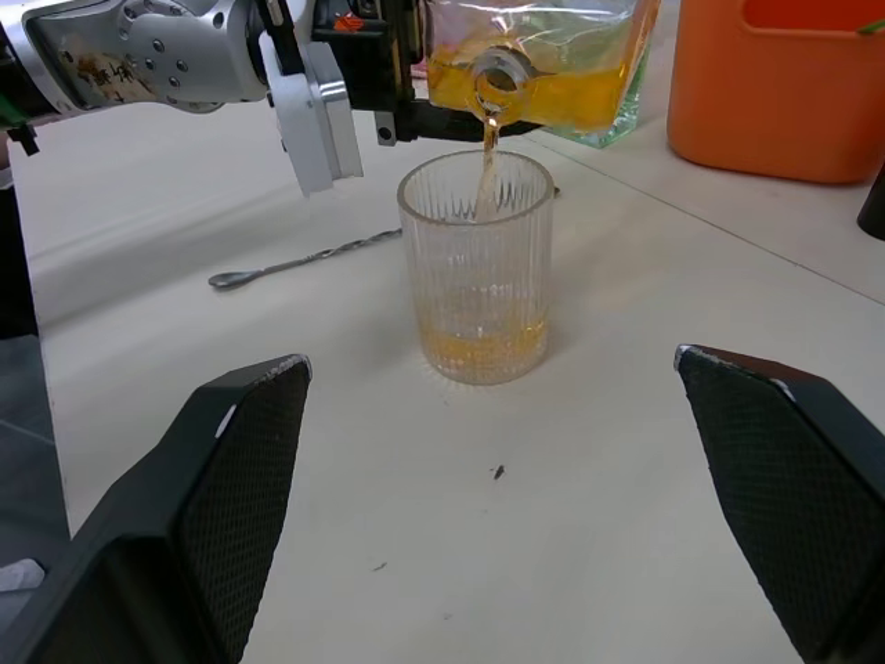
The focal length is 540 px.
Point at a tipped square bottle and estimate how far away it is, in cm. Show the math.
Location: (542, 62)
Endpoints: (427, 69), (636, 69)
Span in the image = 636 - 427 = 209 px
Physical span ~ 9.0 cm
Distance = focal length * physical span / span in the image = 540 * 9.0 / 209 = 23.3 cm
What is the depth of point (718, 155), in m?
0.399
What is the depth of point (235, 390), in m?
0.076
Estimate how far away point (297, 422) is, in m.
0.098
